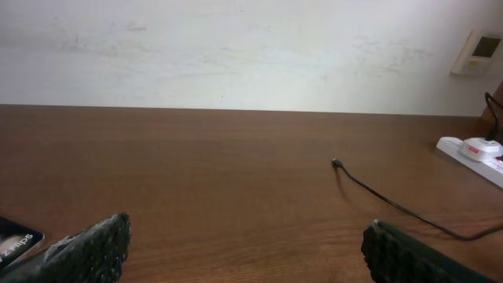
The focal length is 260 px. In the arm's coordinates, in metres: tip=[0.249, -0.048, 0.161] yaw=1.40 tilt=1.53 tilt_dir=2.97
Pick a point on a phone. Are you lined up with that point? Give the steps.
Phone: pixel (21, 240)
Where the gripper would land if lowered vertically: below the picture
Gap right in the picture: about -0.217 m
Gap up in the picture: about 0.110 m
Picture right, in the arm's axes = (cos(yaw), sin(yaw)) = (cos(1.40), sin(1.40)) = (0.170, 0.985)
Picture up, in the arm's axes = (-sin(yaw), cos(yaw)) = (-0.985, 0.170)
Move = gap right * picture right + gap up * picture up = -0.217 * (0.170, 0.985) + 0.110 * (-0.985, 0.170) = (-0.145, -0.195) m
New position = tip + move = (0.249, -0.048) + (-0.145, -0.195) = (0.104, -0.243) m
Length of the move = sqrt((-0.145)^2 + (-0.195)^2) = 0.243 m
Lined up (within 0.02 m)? 0.243 >= 0.02, so no
